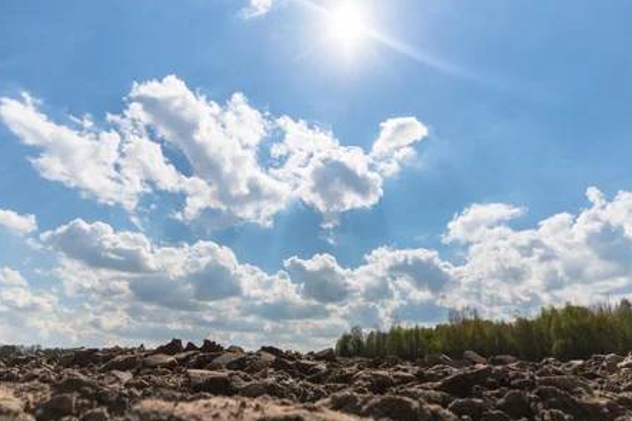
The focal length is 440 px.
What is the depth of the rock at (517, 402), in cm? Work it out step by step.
Edge pixels: (497, 405), (532, 405)
Real span ≈ 27.6 cm
Span in the image = 532 - 497 = 35 px
Depth = focal length × real span / span in the image = 440 × 27.6 / 35 = 347.0 cm
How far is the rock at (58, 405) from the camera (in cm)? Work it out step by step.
Edge pixels: (41, 409), (76, 402)
Real span ≈ 24.7 cm
Span in the image = √((76 - 41)² + (409 - 402)²) = 36 px
Depth = focal length × real span / span in the image = 440 × 24.7 / 36 = 301.9 cm
